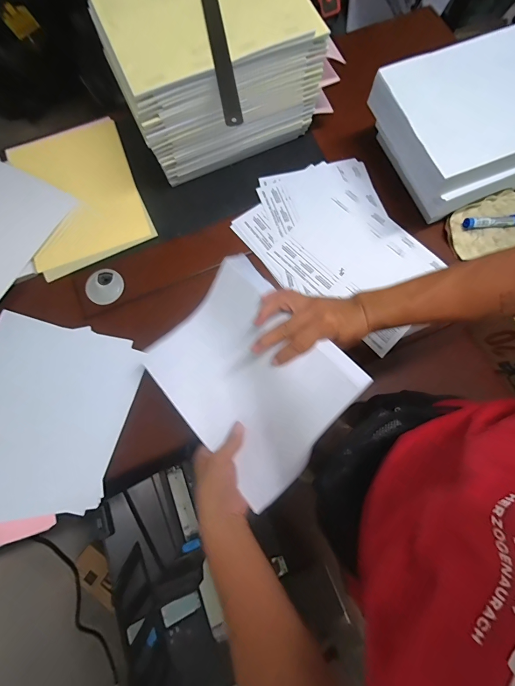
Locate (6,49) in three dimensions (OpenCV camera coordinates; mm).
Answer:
(-1001, -1176, 1243)

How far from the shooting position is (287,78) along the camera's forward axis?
0.512 meters

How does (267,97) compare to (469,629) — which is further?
(267,97)

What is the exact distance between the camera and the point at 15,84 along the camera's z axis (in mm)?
1359

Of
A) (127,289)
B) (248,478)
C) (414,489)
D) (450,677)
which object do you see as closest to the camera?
(450,677)

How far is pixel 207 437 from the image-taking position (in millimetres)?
473

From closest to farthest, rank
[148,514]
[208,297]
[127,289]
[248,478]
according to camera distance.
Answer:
[248,478] < [208,297] < [127,289] < [148,514]

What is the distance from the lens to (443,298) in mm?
380

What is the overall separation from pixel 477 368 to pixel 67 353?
139.2 cm

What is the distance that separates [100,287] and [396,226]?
0.563 meters

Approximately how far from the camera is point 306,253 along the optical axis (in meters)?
0.616

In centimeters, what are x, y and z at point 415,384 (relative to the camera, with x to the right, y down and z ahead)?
(66.9, 16.7, 143.8)

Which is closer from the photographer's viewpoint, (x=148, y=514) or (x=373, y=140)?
(x=373, y=140)

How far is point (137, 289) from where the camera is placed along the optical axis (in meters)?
0.605

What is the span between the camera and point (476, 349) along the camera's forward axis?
1290 millimetres

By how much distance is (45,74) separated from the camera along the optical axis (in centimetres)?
133.3

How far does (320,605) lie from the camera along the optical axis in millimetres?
822

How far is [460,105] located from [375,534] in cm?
75.7

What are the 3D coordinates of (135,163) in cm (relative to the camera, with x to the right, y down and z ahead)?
(-24.4, -36.1, 64.3)

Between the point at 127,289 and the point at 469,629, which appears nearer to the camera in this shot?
the point at 469,629

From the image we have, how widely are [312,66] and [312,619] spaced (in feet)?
3.575

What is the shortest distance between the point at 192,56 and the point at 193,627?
1.133 meters

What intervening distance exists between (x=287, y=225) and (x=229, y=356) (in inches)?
11.23
